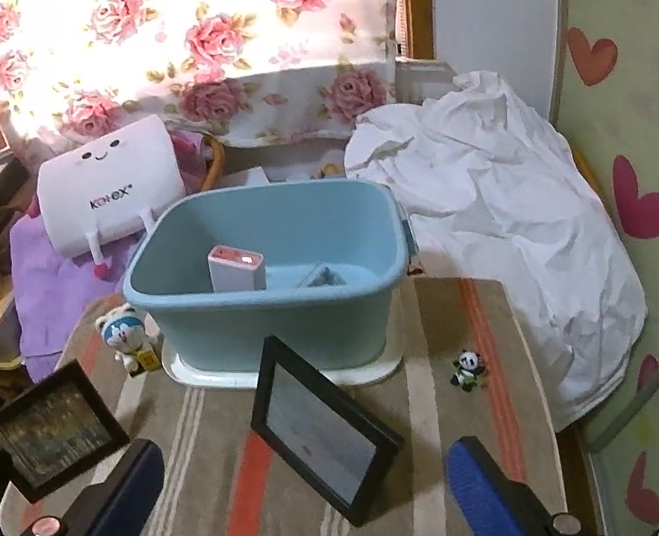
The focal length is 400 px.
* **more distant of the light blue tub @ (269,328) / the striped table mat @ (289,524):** the light blue tub
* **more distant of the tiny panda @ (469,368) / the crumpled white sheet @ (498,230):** the crumpled white sheet
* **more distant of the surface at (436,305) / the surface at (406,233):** the surface at (436,305)
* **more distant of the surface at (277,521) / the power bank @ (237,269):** the power bank @ (237,269)
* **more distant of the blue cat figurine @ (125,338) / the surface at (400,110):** the surface at (400,110)
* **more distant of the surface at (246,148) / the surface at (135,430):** the surface at (246,148)
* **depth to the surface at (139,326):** 51 cm
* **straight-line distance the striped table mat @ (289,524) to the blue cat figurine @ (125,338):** 32 cm
